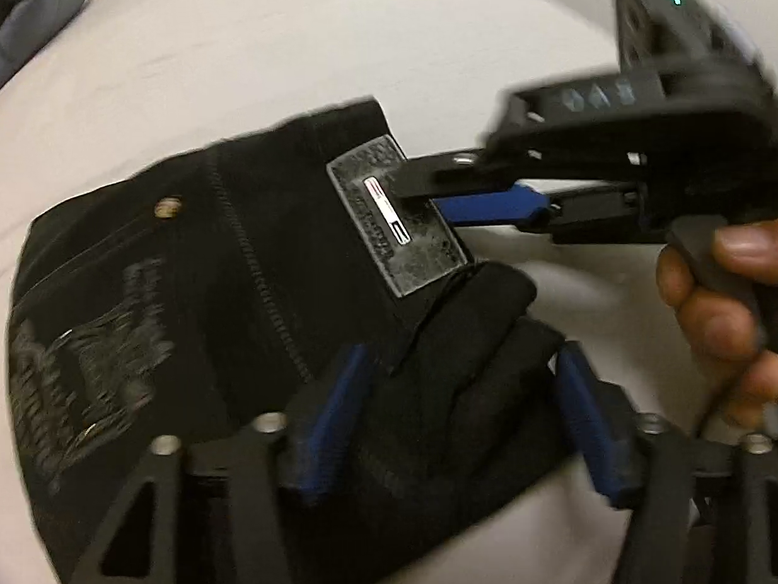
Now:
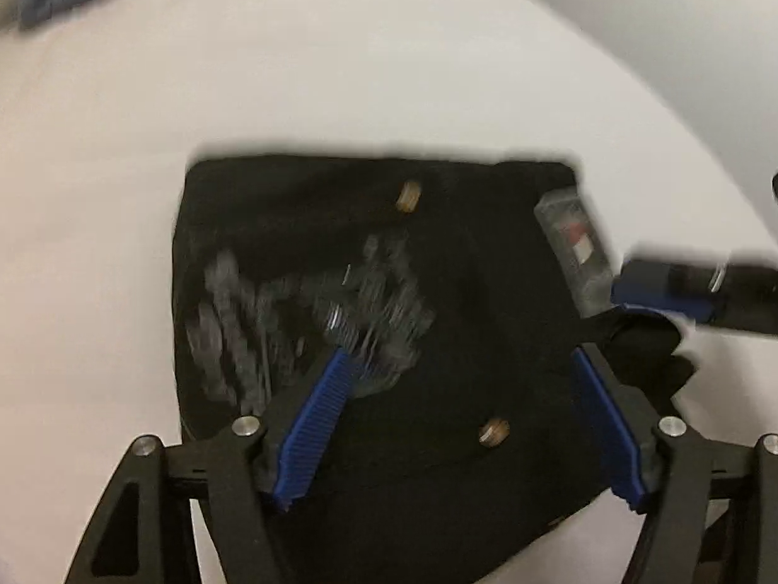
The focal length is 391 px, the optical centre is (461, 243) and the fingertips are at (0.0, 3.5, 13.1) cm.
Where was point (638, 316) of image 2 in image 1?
[475, 272]
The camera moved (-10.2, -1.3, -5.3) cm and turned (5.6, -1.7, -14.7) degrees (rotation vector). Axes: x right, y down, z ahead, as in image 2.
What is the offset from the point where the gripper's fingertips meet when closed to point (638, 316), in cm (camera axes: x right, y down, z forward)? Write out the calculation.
Match in image 1: (475, 272)
Lens distortion: too large to triangulate
Depth ≈ 22.9 cm
Right of the camera ≈ 11.4 cm
Down from the camera ≈ 4.7 cm
Offset = (right, down, depth) − fingertips = (11.4, 4.7, 22.9) − (0.0, 3.5, 13.1) = (11.4, 1.2, 9.8) cm
If I closed now, would that point be between the fingertips? no
